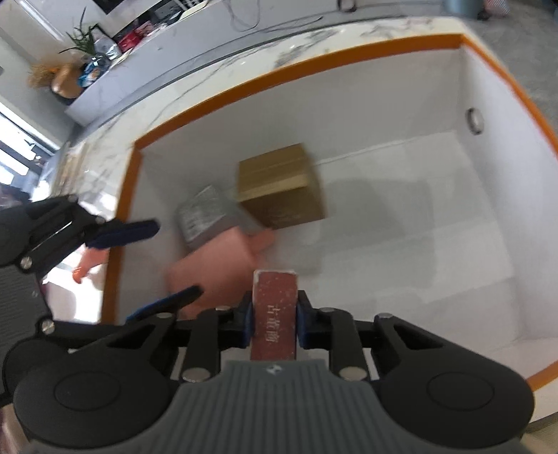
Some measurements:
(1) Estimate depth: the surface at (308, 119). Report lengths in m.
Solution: About 0.215 metres.
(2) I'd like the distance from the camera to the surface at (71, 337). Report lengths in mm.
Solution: About 92 millimetres.
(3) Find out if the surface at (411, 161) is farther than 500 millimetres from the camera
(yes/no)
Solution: No.
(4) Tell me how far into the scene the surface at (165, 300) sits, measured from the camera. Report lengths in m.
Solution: About 0.150 metres.
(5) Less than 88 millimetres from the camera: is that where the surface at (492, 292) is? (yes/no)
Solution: No.
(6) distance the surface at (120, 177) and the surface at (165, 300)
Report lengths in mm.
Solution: About 393 millimetres.
